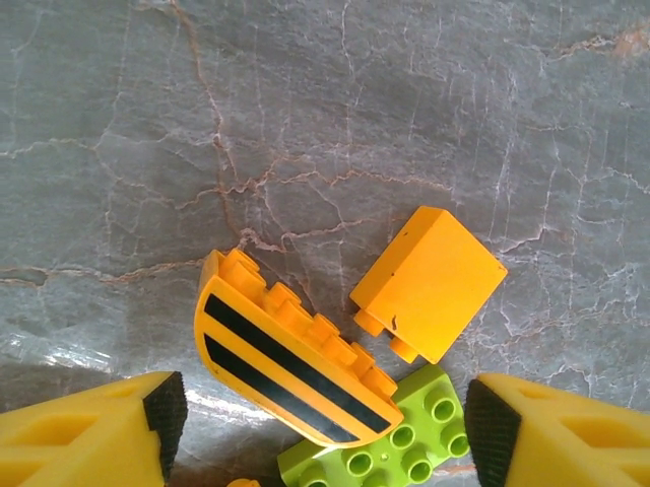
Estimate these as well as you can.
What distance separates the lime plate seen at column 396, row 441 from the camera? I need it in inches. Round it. It's 5 in away.
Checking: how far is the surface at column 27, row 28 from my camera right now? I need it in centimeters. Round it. Maybe 10 cm.
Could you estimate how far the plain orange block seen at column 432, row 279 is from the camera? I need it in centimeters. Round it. It's 12 cm away.
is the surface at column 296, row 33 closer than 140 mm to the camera yes
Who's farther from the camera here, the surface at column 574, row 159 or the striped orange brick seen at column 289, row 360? It would be the surface at column 574, row 159.
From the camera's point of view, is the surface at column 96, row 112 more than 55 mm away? yes
